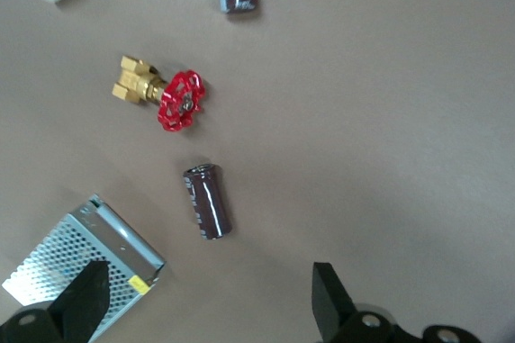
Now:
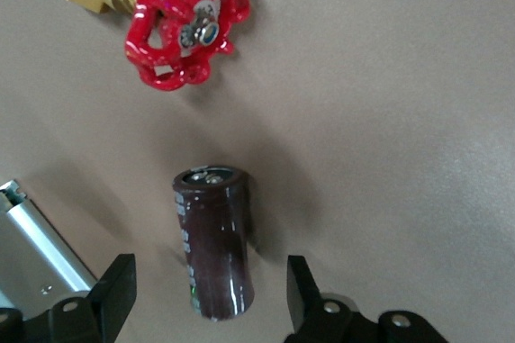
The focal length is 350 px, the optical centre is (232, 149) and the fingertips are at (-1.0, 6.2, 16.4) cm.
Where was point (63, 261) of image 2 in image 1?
[127, 233]
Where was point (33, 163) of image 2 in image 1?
[106, 182]
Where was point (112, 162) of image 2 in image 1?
[149, 173]
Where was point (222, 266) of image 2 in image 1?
[212, 209]
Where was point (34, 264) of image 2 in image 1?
[114, 235]
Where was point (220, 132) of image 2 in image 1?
[201, 148]
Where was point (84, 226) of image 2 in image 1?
[136, 212]
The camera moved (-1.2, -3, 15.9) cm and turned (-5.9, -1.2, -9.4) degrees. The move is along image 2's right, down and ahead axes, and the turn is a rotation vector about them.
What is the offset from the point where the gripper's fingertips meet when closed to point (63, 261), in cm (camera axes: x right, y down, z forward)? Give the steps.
Same point in image 1: (127, 233)
Lens distortion: small
Without the rotation = (127, 233) rotated by (5.9, 1.2, 9.4) degrees = (127, 178)
Shift in y = 178 - 261 = -83 px
Pixels from centre = 178 - 149 = 29 px
Depth = (focal length · move down - pixels from centre · move ahead) / shift = (350 · (-3) - 29 · 15.9) / (-83) = (-1050 - 461.1) / (-83) = -1511.1 / (-83) = 18.2 cm
Right of the camera = (x - centre x) · depth / focal length = (63 - 232) · 18.2 / 350 = -8.8 cm
Down from the camera = (y - centre y) · depth / focal length = (261 - 149) · 18.2 / 350 = 5.8 cm
Offset = (right, down, depth) - fingertips = (-8.8, 5.8, 18.2) - (-1.0, 6.2, 16.4) = (-7.8, -0.4, 1.8) cm
Is that point where the fingertips would close? no
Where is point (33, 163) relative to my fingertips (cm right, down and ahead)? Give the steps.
Same point in image 1: (106, 182)
Lens distortion: small
Without the rotation = (106, 182) rotated by (5.9, 1.2, 9.4) degrees = (114, 126)
Shift in x = 114 - 33 = 81 px
Pixels from centre = 114 - 232 = -118 px
Depth = (focal length · move right - pixels from centre · move ahead) / shift = (350 · (-1.2) - (-118) · 15.9) / 81 = (-420 - (-1876.2)) / 81 = 1456.2 / 81 = 18.0 cm
Right of the camera = (x - centre x) · depth / focal length = (33 - 232) · 18.0 / 350 = -10.2 cm
Down from the camera = (y - centre y) · depth / focal length = (163 - 149) · 18.0 / 350 = 0.7 cm
Offset = (right, down, depth) - fingertips = (-10.2, 0.7, 18.0) - (-1.0, 6.2, 16.4) = (-9.2, -5.5, 1.6) cm
Is that point where the fingertips would close? no
